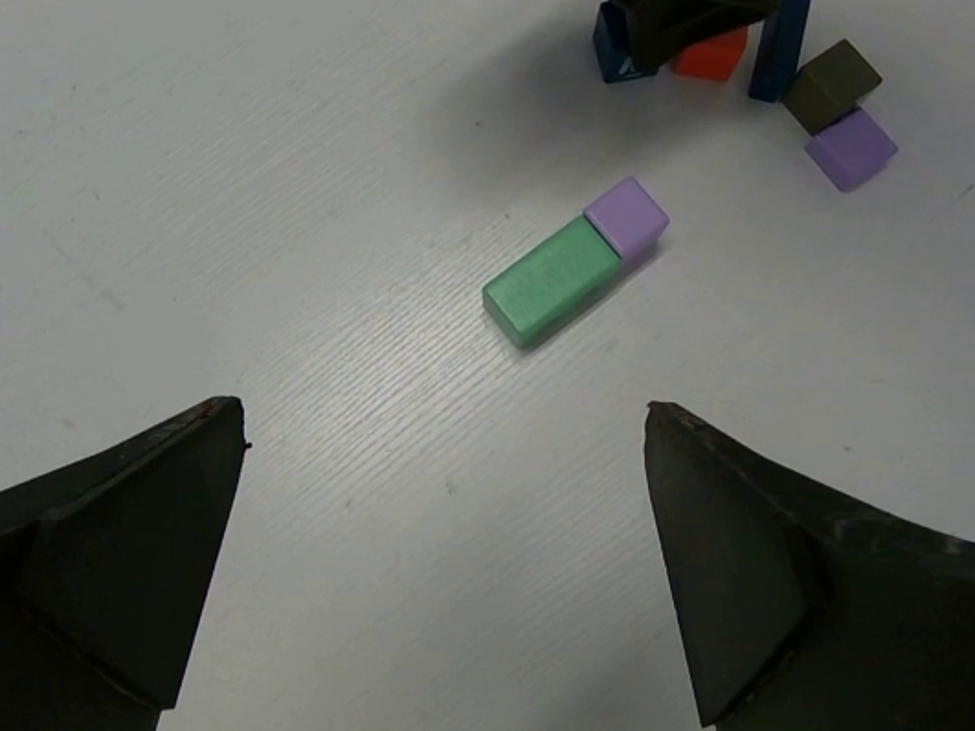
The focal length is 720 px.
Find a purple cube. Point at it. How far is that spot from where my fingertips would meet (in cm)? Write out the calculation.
Where the fingertips would meet: at (439, 417), depth ≈ 14.9 cm
Purple cube: at (852, 149), depth ≈ 35.4 cm
Forward = object depth − fingertip depth = 35.4 − 14.9 = 20.5 cm
Right of the fingertips ≈ 19.7 cm
Down from the fingertips ≈ -10.9 cm
Straight-line distance = √(forward² + right² + down²) = √(20.5² + 19.7² + (-10.9)²) = 30.4 cm
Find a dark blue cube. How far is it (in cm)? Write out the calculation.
Location: (612, 43)
Edge pixels: (596, 15), (631, 78)
Size in the image = √((631 − 596)² + (78 − 15)²) = 72 px
Physical size ≈ 3.6 cm
Depth = focal length × physical size ÷ size in the image = 720 × 3.6 ÷ 72 = 36.0 cm
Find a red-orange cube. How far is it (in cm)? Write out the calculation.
Location: (709, 61)
Edge pixels: (678, 73), (745, 50)
Size in the image = √((745 − 678)² + (73 − 50)²) = 71 px
Physical size ≈ 3.4 cm
Depth = focal length × physical size ÷ size in the image = 720 × 3.4 ÷ 71 = 34.5 cm
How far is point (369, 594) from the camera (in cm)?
33.3
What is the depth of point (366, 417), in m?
0.350
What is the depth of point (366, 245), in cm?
36.8
